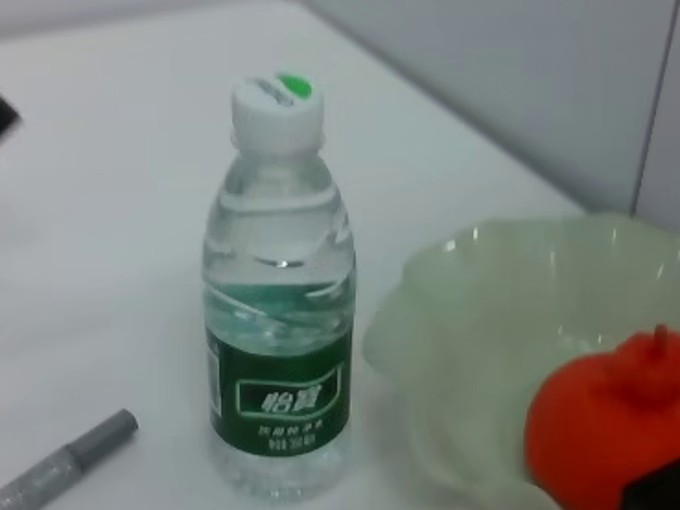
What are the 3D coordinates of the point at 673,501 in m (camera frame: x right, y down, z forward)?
(0.106, 0.079, 0.348)

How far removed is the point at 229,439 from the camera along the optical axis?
0.46 metres

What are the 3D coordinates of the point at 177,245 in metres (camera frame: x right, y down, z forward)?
(-0.090, -0.005, 0.629)

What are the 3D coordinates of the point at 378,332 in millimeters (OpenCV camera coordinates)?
(17, 33, 479)

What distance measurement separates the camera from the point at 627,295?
1.815 ft

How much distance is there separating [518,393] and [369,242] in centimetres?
15.2

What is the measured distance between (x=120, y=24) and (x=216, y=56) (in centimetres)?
8.8

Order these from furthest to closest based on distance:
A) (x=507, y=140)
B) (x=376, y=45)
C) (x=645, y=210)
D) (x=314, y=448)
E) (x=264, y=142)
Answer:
(x=376, y=45), (x=507, y=140), (x=645, y=210), (x=314, y=448), (x=264, y=142)

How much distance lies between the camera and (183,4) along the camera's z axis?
90.3 cm

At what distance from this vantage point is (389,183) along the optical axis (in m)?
0.69

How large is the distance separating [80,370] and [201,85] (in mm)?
307

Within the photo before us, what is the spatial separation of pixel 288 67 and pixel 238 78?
40mm

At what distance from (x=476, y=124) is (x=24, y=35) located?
0.34 m

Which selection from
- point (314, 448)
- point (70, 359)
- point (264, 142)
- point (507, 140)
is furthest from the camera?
point (507, 140)

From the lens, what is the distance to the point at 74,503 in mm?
470

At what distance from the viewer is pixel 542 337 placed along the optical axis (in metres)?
0.55

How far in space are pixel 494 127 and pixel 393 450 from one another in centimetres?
31.4

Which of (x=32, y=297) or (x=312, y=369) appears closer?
(x=312, y=369)

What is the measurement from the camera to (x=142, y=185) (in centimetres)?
68.0

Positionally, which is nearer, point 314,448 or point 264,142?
point 264,142

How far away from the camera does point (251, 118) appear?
383 mm

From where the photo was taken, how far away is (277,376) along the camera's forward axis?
429mm

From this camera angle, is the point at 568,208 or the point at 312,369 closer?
the point at 312,369
